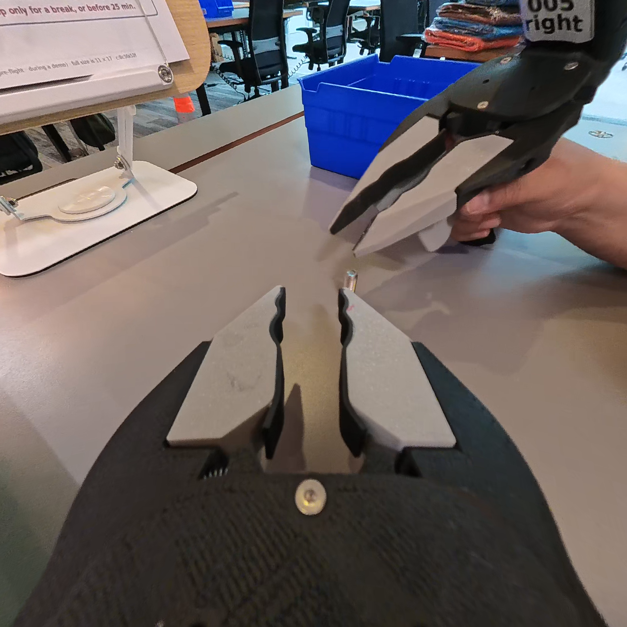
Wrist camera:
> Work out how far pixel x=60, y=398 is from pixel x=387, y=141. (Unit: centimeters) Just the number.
29.2
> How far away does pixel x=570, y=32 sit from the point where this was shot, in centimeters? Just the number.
14.1
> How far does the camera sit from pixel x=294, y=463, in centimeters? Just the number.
15.6
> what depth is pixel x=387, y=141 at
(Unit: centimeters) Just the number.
19.0
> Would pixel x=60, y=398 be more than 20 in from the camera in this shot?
No
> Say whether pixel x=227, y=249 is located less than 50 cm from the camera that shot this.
Yes
